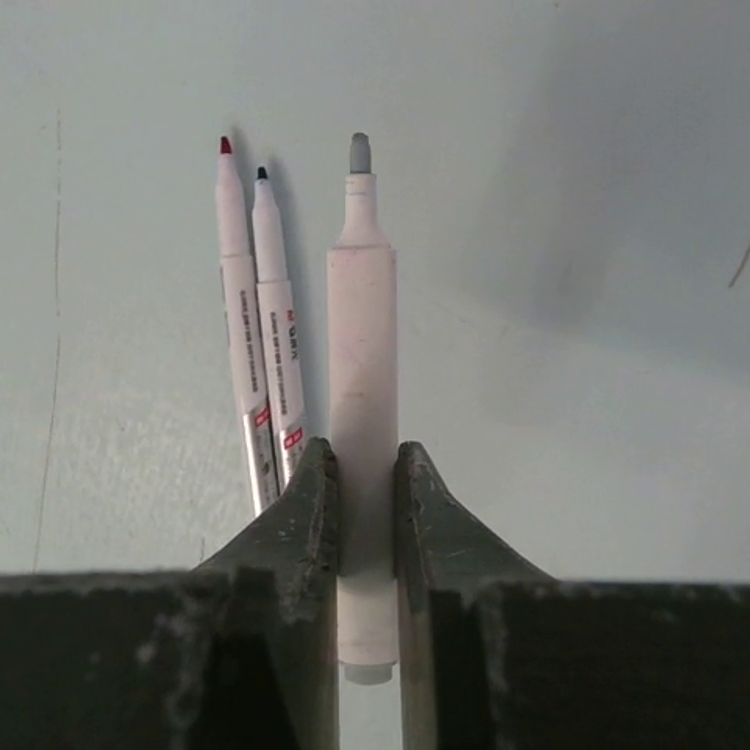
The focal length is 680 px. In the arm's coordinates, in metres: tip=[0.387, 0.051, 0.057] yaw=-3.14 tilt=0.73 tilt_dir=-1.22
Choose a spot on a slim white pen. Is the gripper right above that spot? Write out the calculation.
Slim white pen: at (233, 230)
Where the gripper would land: (427, 400)
Offset right in the picture ≈ -0.056 m
Offset up in the picture ≈ 0.050 m
Picture right, in the arm's axes = (cos(yaw), sin(yaw)) = (cos(-3.14), sin(-3.14)) = (-1.000, -0.002)
Picture up, in the arm's axes = (-sin(yaw), cos(yaw)) = (0.002, -1.000)
Move = offset right * picture right + offset up * picture up = -0.056 * (-1.000, -0.002) + 0.050 * (0.002, -1.000) = (0.056, -0.050) m
Goal = tip + move = (0.387, 0.051) + (0.056, -0.050) = (0.443, 0.001) m
Length of the move = sqrt(0.056^2 + (-0.050)^2) = 0.075 m
Lined up (within 0.02 m)? 0.075 >= 0.02, so no
